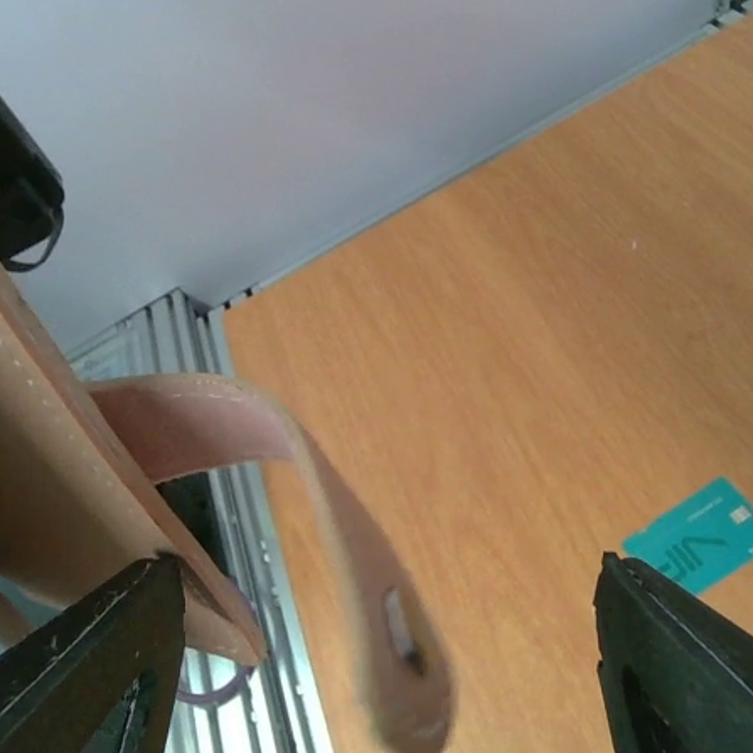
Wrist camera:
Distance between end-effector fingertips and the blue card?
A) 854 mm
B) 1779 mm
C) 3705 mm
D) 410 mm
D) 410 mm
